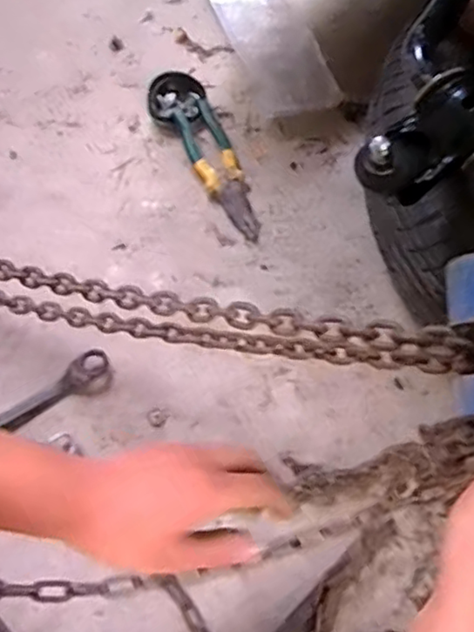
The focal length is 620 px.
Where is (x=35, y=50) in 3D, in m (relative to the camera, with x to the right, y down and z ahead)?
(-0.293, -0.387, 0.837)

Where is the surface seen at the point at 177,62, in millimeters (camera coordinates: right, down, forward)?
(-86, -367, 834)

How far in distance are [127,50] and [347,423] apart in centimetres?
58.4

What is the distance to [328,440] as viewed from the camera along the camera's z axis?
650 mm

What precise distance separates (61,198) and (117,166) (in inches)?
3.16

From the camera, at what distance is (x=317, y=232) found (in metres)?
0.731

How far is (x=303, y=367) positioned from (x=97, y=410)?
21.6cm

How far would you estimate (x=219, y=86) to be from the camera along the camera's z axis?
2.689 ft

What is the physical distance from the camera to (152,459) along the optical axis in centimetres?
43.1

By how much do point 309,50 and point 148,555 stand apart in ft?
2.069

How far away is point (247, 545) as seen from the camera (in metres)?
0.447

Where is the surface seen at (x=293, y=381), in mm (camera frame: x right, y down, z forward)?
(58, 60, 672)

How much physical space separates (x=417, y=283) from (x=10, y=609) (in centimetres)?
46.8

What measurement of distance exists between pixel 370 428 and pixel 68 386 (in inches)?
12.15

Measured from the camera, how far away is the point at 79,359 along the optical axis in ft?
2.182

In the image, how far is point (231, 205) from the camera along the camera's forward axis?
28.77 inches

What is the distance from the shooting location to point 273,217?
0.736m

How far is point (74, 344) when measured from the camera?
2.229 feet
